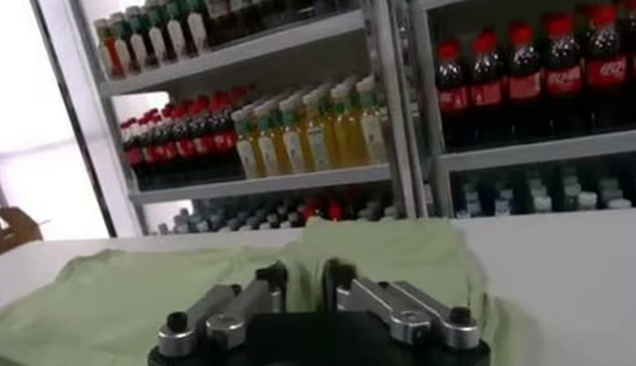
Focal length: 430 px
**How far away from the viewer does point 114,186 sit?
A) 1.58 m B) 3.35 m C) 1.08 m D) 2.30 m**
D

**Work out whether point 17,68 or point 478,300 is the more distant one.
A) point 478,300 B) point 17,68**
B

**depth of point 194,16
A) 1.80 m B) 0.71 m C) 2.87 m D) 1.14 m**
D

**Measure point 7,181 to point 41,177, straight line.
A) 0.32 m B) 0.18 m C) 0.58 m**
A

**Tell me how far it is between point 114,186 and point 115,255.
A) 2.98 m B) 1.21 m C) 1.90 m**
C

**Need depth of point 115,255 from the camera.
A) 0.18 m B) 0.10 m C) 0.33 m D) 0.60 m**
D

